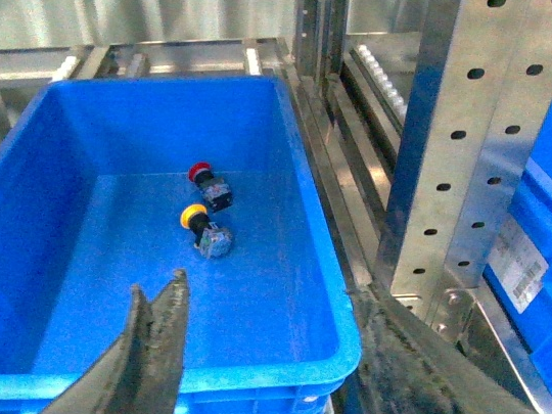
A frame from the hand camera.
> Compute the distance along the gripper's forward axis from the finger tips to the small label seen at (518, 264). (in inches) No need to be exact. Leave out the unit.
9
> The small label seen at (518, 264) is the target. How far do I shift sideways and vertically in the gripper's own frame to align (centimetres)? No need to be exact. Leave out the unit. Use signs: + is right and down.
[26, 18]
